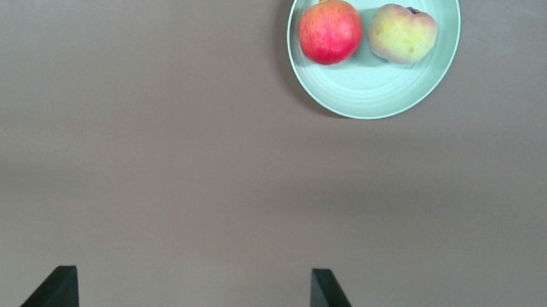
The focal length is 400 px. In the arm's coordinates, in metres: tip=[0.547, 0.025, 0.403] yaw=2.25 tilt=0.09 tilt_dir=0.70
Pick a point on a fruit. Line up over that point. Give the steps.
Fruit: at (329, 27)
Going straight down, the gripper lands at: (212, 116)
Offset right in the image ≈ 0.139 m
Offset up in the image ≈ 0.115 m
Image right, in the arm's axes = (cos(yaw), sin(yaw)) = (cos(2.25), sin(2.25)) = (-0.628, 0.778)
Image up, in the arm's axes = (-sin(yaw), cos(yaw)) = (-0.778, -0.628)
Move = offset right × image right + offset up × image up = 0.139 × (-0.628, 0.778) + 0.115 × (-0.778, -0.628) = (-0.177, 0.036) m
Target = tip + move = (0.547, 0.025) + (-0.177, 0.036) = (0.370, 0.061) m
Length of the move = √((-0.177)² + 0.036²) = 0.181 m
Lined up before the move (within 0.02 m)? 0.181 ≥ 0.02, so no
